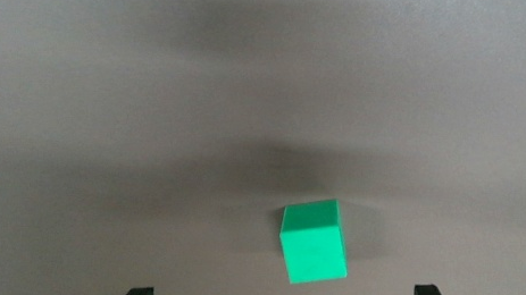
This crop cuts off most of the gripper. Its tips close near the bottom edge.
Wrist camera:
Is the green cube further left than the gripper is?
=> no
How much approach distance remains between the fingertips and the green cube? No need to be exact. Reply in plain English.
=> Depth-wise, along the approach, the green cube lies in front of the fingers by 10 centimeters.
